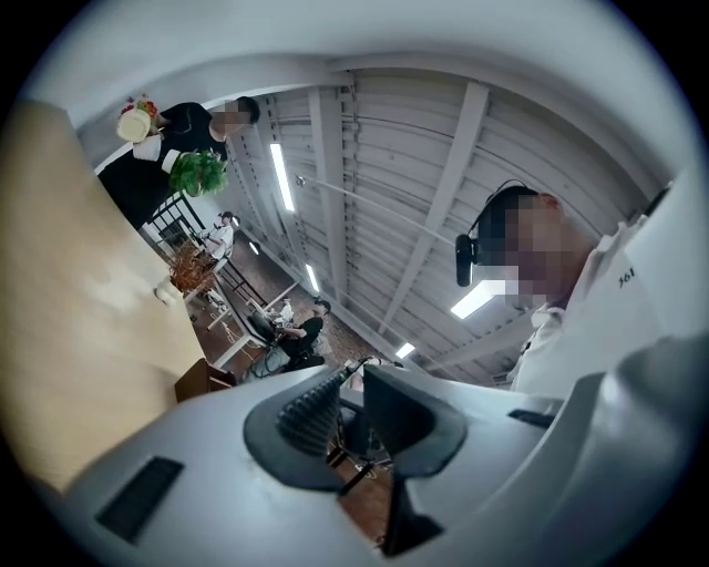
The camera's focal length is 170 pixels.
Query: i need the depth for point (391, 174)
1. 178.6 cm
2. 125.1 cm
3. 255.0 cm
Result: 1.
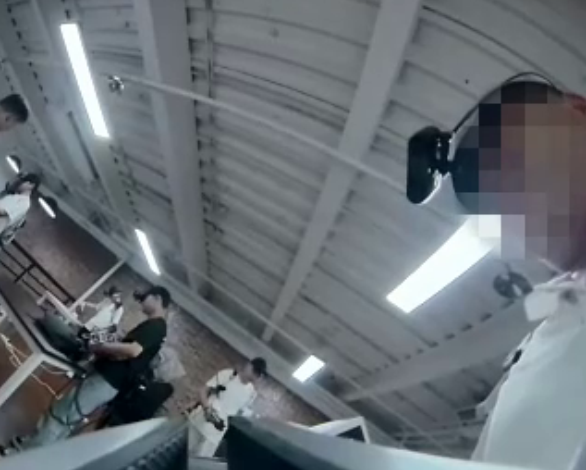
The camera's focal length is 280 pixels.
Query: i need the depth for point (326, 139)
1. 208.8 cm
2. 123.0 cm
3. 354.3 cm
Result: 1.
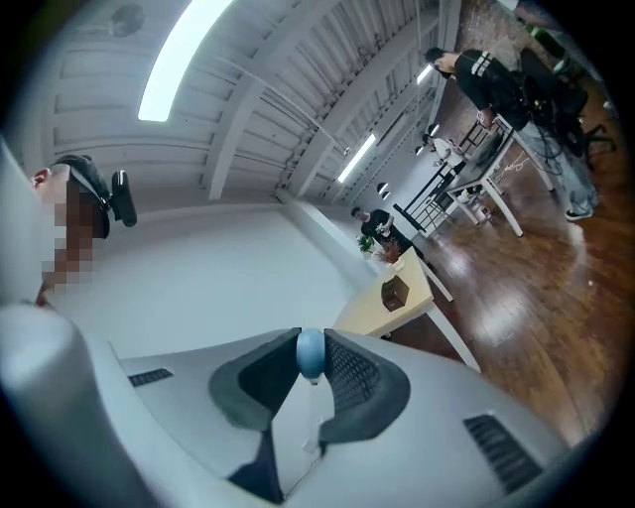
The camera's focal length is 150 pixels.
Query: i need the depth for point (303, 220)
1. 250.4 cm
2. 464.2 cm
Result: 1.
